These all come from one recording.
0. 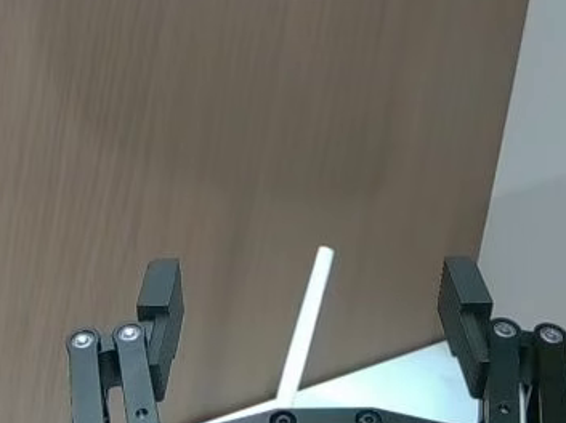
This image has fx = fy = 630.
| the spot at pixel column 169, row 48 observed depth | 393 mm |
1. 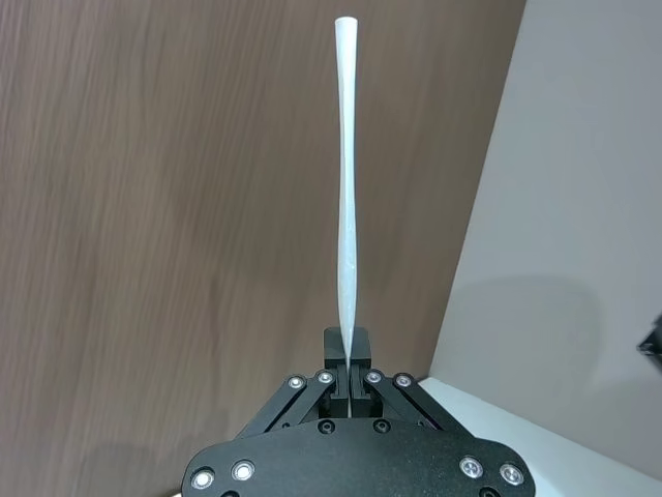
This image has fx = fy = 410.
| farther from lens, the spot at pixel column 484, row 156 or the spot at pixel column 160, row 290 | the spot at pixel column 484, row 156 |
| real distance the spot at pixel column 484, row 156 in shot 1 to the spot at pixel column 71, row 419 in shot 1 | 685 mm |
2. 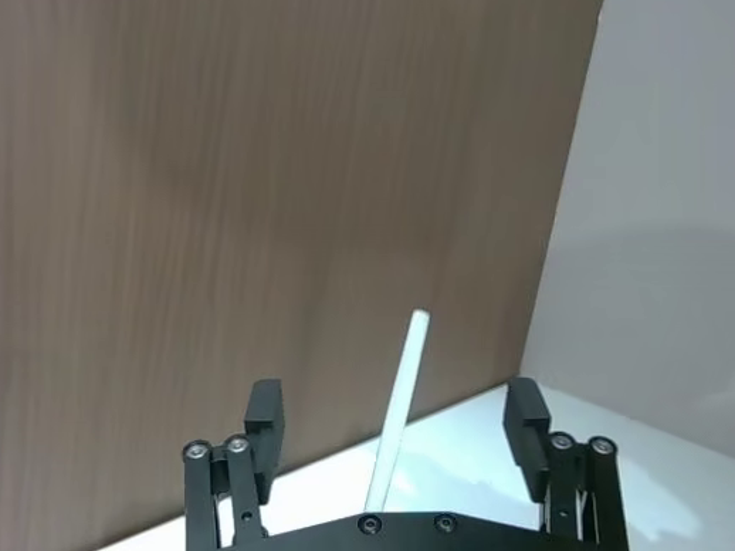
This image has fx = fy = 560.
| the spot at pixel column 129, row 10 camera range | 262 mm |
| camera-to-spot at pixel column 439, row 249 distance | 549 mm |
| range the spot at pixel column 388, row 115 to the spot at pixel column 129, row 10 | 208 mm |
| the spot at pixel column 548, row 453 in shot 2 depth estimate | 153 mm |
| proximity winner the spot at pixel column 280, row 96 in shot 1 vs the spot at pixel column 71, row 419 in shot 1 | the spot at pixel column 71, row 419 in shot 1 |
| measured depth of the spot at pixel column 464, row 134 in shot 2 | 514 mm |
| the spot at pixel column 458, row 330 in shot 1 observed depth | 736 mm |
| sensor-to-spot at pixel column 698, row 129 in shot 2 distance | 583 mm |
